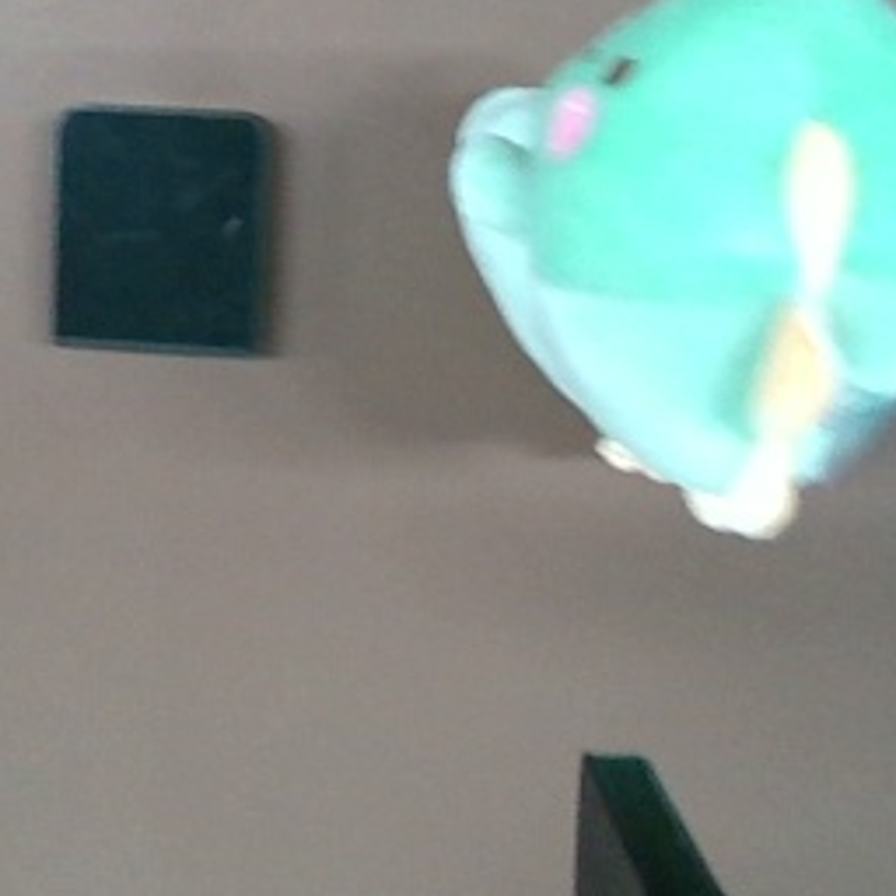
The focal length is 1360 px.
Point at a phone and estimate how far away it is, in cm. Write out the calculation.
Location: (162, 232)
Opposite edges: (166, 110), (166, 351)
Span in pixels = 351 - 110 = 241 px
True span ≈ 8.4 cm
Distance = focal length × true span / span in pixels = 1360 × 8.4 / 241 = 47.4 cm
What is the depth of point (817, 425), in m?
0.286
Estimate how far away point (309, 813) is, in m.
0.511
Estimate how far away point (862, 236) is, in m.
0.279
